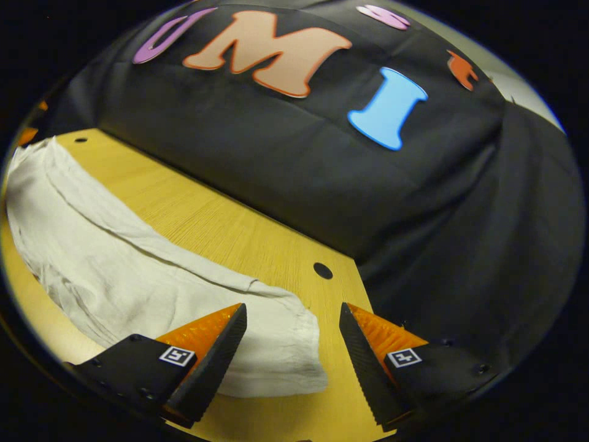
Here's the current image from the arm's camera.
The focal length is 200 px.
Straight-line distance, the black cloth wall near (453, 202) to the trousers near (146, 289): 34.3 in.
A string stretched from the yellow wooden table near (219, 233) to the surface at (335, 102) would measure 17.4 in.
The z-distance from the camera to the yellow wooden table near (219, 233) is 15.6 in.
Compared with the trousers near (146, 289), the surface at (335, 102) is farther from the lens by 8.6 in.
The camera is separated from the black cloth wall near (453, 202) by 21.8 in.
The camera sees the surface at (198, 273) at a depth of 10.1 in.
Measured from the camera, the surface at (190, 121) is 16.7 in away.
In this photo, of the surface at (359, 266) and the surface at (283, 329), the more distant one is the surface at (359, 266).
